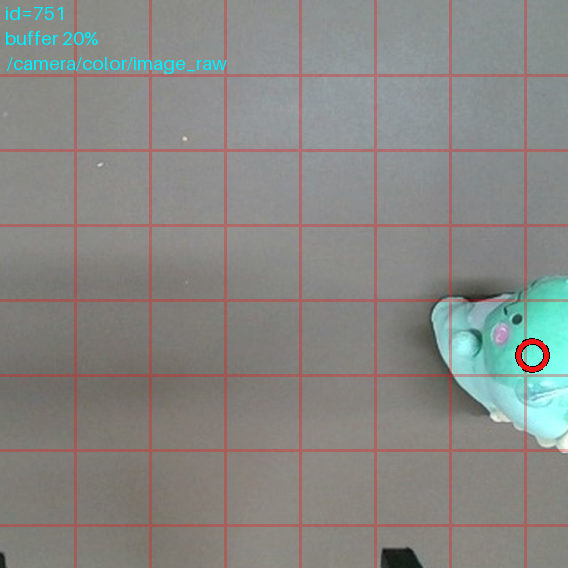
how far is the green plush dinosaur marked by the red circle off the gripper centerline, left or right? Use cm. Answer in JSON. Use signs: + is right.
{"right_cm": 22.9}
